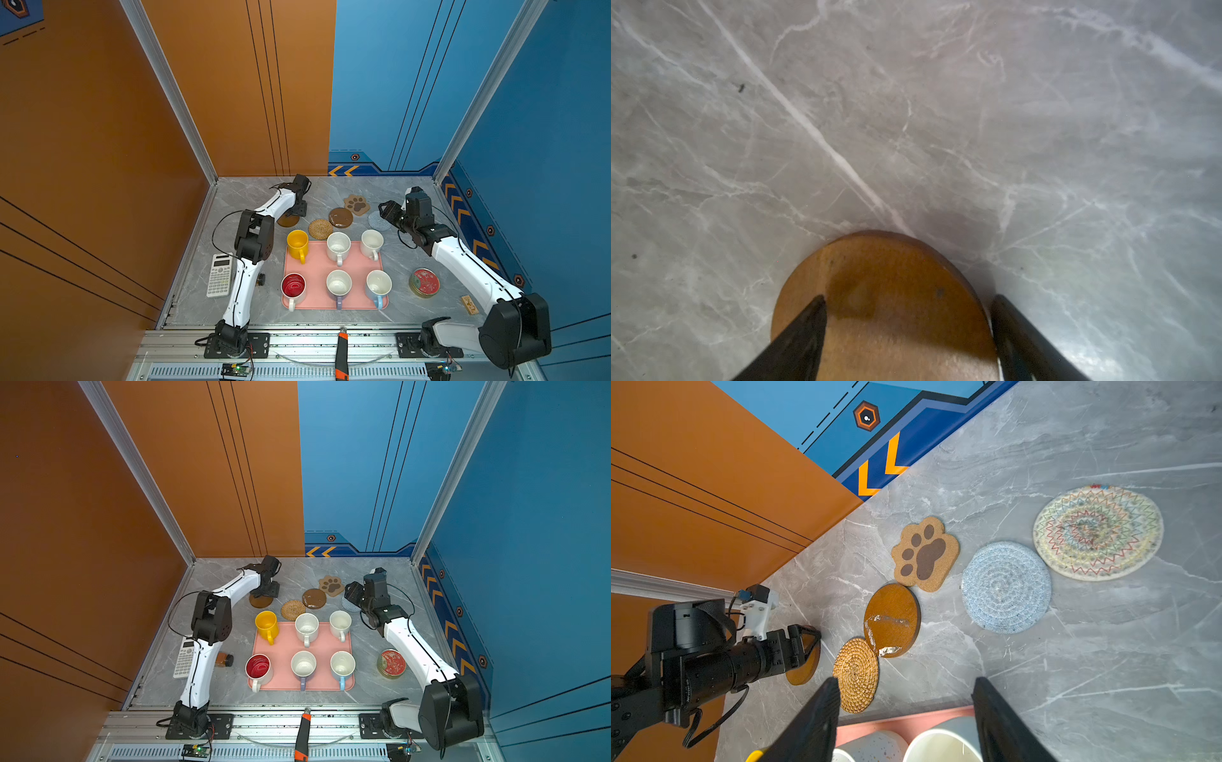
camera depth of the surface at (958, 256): 0.098 m
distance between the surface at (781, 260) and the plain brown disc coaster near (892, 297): 0.066 m
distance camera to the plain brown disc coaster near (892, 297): 0.089 m
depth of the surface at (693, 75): 0.118 m
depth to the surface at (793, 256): 0.113 m
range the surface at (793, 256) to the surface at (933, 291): 0.076 m
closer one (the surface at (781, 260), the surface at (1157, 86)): the surface at (1157, 86)
